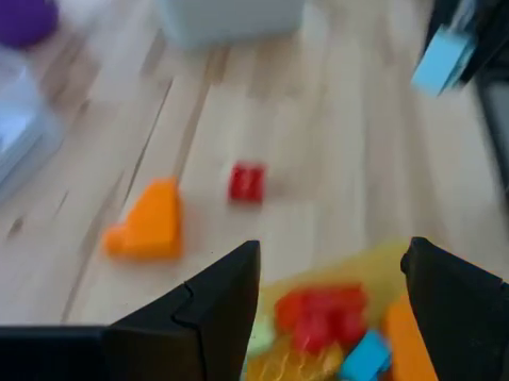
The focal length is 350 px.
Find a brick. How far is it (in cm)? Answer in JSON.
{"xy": [246, 182], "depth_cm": 31.3}
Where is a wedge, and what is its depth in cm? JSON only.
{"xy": [147, 222], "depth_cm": 27.3}
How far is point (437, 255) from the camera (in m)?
0.090
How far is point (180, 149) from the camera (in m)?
0.350
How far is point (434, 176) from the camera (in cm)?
35.4
